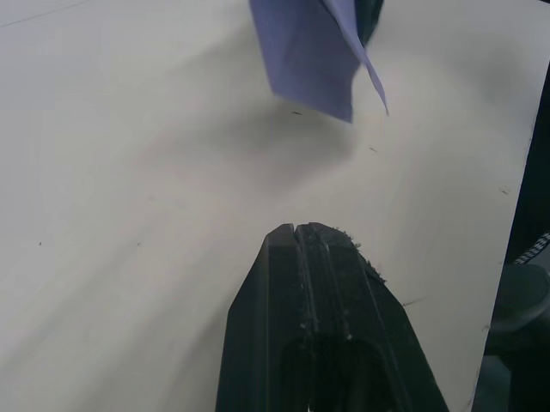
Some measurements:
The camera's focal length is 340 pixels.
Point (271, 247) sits 7.3 cm from the camera.
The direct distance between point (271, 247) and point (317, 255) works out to 1.0 cm.
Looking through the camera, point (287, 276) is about 6.6 cm away.
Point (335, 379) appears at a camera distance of 5.8 cm.
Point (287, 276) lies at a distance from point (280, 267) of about 0.3 cm.
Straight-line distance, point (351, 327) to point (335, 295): 0.6 cm.
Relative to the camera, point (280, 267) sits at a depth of 6.8 cm.
